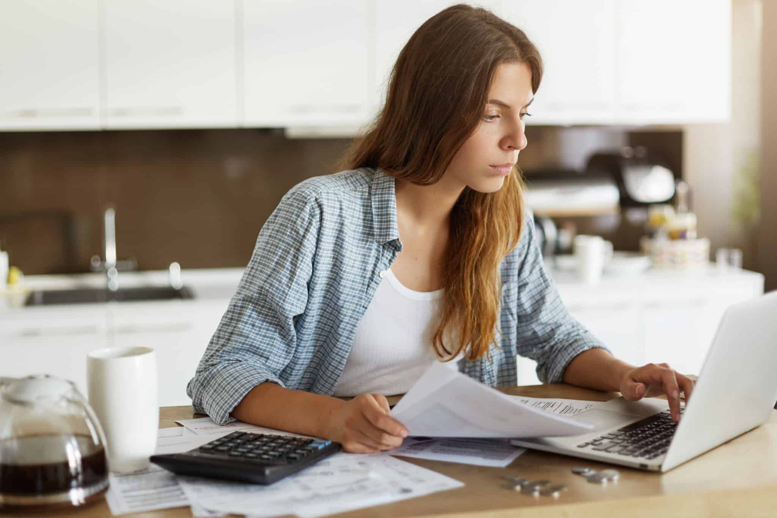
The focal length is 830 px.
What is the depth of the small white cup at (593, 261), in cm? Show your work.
Endpoints: (593, 235), (593, 283)
Physical size ~ 17.5 cm
Apparent size = 283 - 235 = 48 px
Depth = focal length * physical size / apparent size = 830 * 17.5 / 48 = 302.6 cm
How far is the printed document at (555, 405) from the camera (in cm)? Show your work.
Endpoints: (510, 397), (599, 403)
Physical size ~ 13.6 cm
Apparent size = sqrt((599 - 510)**2 + (403 - 397)**2) = 89 px
Depth = focal length * physical size / apparent size = 830 * 13.6 / 89 = 126.8 cm
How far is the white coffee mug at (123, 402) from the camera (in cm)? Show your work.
Endpoints: (120, 347), (127, 473)
Physical size ~ 14.2 cm
Apparent size = sqrt((127 - 120)**2 + (473 - 347)**2) = 126 px
Depth = focal length * physical size / apparent size = 830 * 14.2 / 126 = 93.5 cm
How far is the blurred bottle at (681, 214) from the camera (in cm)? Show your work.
Endpoints: (681, 180), (681, 240)
Physical size ~ 24.2 cm
Apparent size = 240 - 180 = 60 px
Depth = focal length * physical size / apparent size = 830 * 24.2 / 60 = 334.8 cm
